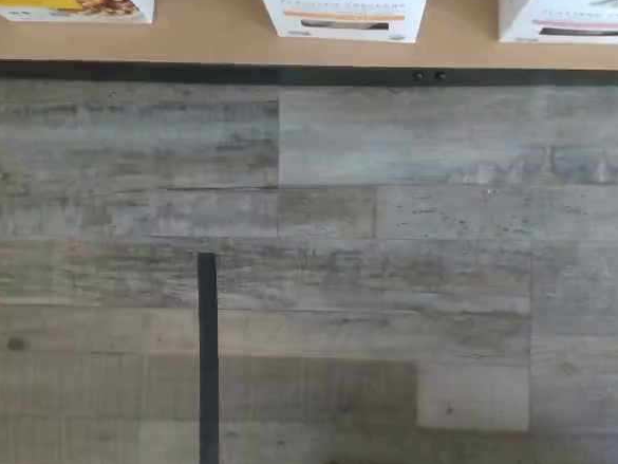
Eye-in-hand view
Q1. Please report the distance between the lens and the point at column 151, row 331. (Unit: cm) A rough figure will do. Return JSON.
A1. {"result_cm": 65}

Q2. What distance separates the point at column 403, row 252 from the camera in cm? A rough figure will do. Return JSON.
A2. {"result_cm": 62}

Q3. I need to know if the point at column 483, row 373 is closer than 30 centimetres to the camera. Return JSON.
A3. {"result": false}

